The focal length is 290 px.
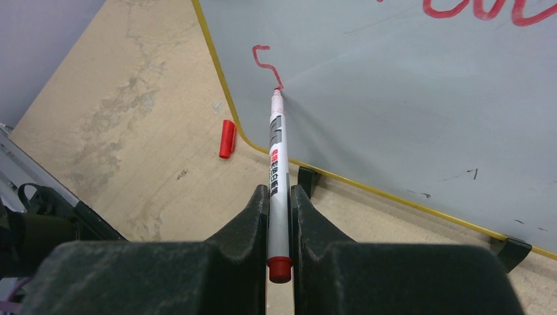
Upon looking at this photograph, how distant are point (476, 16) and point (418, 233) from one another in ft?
0.542

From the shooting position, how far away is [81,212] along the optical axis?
341 millimetres

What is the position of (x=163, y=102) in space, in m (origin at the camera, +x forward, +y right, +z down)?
(0.364, -0.155, -0.075)

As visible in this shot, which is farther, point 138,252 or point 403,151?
point 403,151

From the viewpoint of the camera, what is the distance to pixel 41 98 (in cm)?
45.5

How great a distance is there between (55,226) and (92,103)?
0.192 m

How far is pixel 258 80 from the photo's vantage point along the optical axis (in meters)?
0.204

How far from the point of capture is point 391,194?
0.217 m

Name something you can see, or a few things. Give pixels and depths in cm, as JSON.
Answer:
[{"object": "whiteboard", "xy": [407, 105], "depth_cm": 15.5}, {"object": "marker", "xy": [276, 165], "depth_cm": 14.8}, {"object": "fresh red stroke", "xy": [261, 48], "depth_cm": 18.2}]

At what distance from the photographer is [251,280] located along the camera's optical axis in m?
0.065

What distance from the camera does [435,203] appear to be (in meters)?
0.198

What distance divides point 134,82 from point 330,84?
1.080 ft

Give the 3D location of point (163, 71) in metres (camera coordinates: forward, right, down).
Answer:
(0.381, -0.161, -0.121)

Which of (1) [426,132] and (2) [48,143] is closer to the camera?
(1) [426,132]

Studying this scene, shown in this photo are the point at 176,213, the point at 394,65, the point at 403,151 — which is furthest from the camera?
the point at 176,213

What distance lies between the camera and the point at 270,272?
0.102 m

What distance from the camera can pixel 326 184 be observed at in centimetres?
26.2

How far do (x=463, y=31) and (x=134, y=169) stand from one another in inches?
13.64
